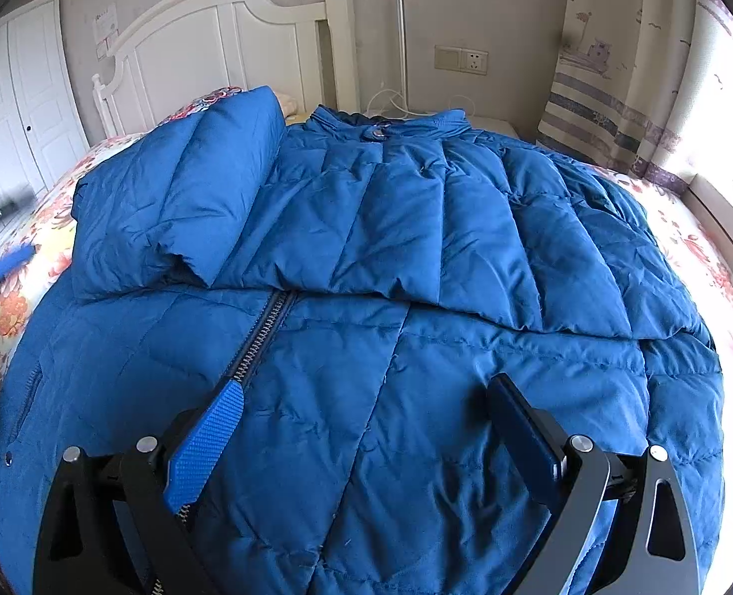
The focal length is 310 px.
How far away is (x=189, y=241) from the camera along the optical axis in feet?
0.502

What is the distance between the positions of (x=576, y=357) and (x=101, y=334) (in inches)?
10.10

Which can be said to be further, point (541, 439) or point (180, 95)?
point (180, 95)

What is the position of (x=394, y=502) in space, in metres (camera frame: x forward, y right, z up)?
(0.083, 0.009, -0.066)

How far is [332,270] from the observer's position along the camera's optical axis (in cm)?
15.7

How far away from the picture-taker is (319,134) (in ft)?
0.991

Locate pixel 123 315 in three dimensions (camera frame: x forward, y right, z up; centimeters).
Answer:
(15.0, -15.3, -1.2)

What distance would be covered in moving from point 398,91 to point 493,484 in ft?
3.581

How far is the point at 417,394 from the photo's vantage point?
0.355ft

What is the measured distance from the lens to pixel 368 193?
194mm

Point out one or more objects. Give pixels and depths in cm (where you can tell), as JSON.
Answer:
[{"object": "curtain", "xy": [623, 75]}, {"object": "jacket", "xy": [413, 245], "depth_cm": 15.8}, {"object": "white headboard", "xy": [224, 50], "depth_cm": 79.2}, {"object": "wall socket", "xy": [460, 59], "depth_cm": 73.8}, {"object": "sleeve", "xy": [188, 190]}]

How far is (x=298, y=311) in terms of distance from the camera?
14.6 cm

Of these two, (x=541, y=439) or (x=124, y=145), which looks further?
(x=124, y=145)

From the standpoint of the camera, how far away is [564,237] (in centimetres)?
15.9

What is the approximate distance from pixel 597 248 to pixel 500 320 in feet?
0.324

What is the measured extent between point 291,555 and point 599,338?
0.153m

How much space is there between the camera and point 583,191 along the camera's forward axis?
200mm

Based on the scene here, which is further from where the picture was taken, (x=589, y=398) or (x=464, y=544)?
(x=589, y=398)
